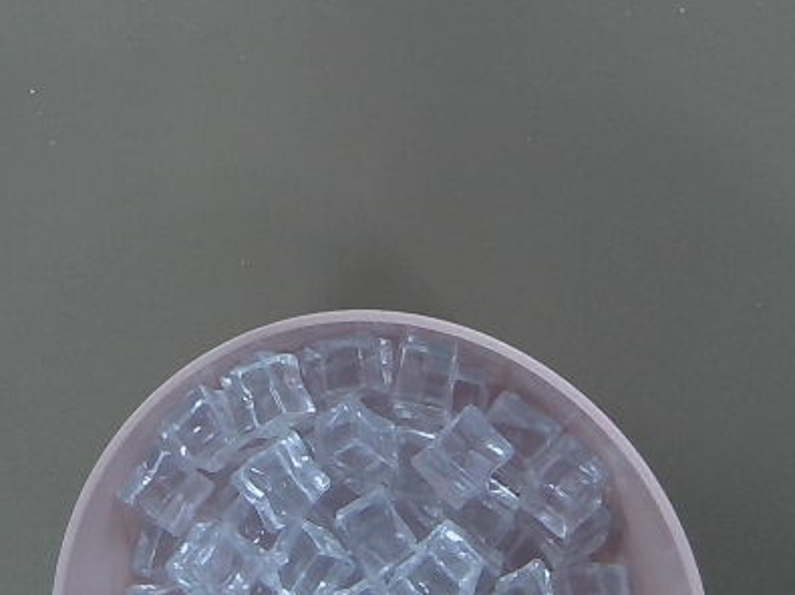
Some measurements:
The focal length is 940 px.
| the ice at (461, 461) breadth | 28 mm. |
